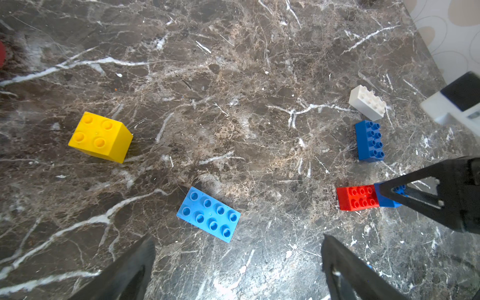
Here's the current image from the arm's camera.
Which side of the image has the yellow brick at (99,136) in it, right or left? Answer in JSON.
Answer: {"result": "left"}
Along the image's horizontal, which way should someone push the light blue brick at (209,214) to move it toward the yellow brick at (99,136), right or left? Answer in JSON.
Answer: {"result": "left"}
